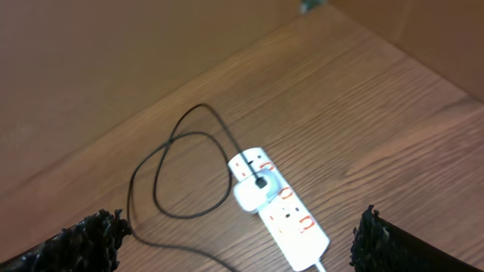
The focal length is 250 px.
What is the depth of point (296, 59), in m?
0.55
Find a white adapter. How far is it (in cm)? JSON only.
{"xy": [271, 199], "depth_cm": 38.9}
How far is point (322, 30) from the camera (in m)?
0.57
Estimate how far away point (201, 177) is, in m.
0.47
